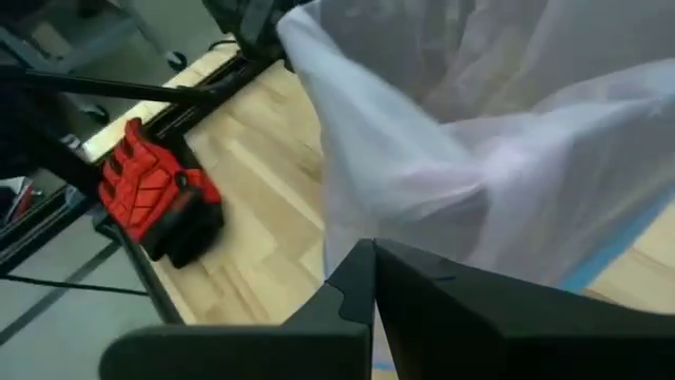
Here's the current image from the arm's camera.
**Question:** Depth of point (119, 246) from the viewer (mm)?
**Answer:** approx. 483 mm

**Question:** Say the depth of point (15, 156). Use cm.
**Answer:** approx. 45 cm

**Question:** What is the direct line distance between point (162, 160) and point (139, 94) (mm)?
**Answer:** approx. 148 mm

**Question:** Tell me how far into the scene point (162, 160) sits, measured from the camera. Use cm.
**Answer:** approx. 45 cm

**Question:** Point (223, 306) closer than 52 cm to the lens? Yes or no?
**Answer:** yes

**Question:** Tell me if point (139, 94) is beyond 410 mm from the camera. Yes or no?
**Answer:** yes

